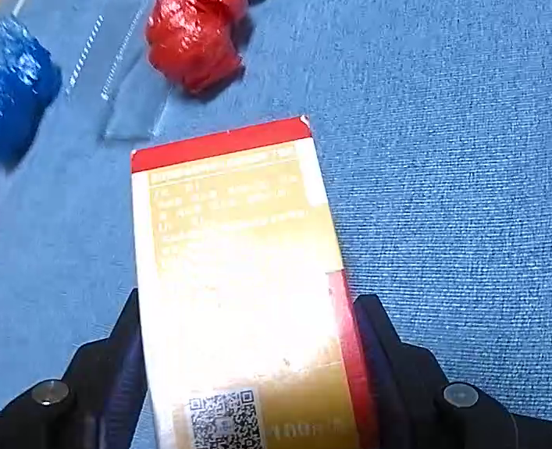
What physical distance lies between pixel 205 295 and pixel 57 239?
0.221 meters

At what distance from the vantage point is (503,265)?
150 mm

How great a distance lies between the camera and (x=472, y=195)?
164 mm

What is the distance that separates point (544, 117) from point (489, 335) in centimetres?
8.2

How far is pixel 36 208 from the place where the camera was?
31.4 centimetres

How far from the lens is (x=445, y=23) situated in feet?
0.630

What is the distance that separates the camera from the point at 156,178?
0.112m

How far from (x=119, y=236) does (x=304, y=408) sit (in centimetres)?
18.8

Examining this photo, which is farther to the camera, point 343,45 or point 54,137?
point 54,137

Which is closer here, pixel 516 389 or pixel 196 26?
pixel 516 389

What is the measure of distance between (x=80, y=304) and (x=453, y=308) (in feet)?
0.642

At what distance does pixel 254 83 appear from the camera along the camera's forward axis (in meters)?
0.241

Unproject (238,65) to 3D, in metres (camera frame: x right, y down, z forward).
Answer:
(-0.020, -0.084, 0.246)

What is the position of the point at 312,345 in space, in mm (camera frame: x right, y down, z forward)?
(8, 25, 98)

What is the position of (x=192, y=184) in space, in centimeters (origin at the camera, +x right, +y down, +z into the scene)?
(-1.9, -0.9, 11.1)

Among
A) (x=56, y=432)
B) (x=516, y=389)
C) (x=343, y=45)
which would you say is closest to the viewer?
(x=56, y=432)

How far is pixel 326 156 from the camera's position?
20.2cm

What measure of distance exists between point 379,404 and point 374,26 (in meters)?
0.180

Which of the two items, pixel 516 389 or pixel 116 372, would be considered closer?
pixel 116 372

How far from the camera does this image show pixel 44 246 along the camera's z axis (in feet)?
0.953

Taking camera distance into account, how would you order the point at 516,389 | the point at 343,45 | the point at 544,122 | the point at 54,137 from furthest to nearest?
the point at 54,137 > the point at 343,45 > the point at 544,122 > the point at 516,389

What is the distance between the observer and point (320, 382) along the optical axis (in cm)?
9.5

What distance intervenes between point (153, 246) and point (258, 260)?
24mm
